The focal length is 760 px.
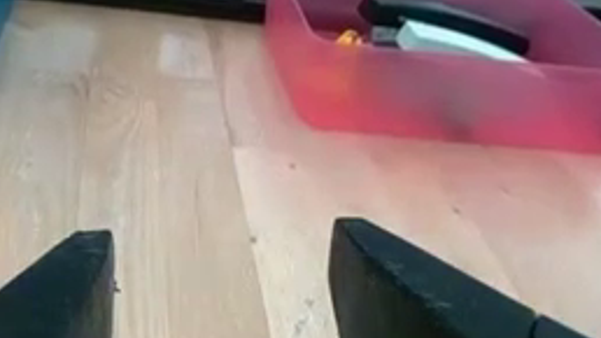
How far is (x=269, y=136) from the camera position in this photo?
20.20 inches

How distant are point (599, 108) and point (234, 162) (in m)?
0.264

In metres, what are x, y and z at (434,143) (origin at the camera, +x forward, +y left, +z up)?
(0.556, -0.090, 0.019)

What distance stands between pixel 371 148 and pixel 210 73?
135mm

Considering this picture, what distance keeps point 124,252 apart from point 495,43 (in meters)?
0.392

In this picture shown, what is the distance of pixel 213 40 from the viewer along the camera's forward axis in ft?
2.040

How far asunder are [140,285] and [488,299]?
0.299 metres

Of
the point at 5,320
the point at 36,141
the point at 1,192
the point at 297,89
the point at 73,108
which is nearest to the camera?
the point at 5,320

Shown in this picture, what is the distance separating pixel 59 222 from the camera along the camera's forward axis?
1.268 feet

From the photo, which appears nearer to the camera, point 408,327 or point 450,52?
point 408,327

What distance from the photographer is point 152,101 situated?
0.517m

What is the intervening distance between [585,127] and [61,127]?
0.365 m

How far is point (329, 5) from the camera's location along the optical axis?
25.60 inches

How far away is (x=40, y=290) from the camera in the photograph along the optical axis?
77mm

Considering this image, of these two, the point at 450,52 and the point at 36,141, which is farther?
the point at 450,52

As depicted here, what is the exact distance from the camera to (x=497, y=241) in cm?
47.0

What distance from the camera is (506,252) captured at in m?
0.463

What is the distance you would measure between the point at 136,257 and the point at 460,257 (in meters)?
0.182

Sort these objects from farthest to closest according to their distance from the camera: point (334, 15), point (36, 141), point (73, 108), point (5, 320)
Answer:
point (334, 15) > point (73, 108) > point (36, 141) > point (5, 320)

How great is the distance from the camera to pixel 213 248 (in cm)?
40.1

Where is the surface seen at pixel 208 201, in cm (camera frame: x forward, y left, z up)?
(43.3, 5.4, -1.9)

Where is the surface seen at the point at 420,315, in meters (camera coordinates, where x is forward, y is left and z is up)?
(0.082, -0.012, -0.015)
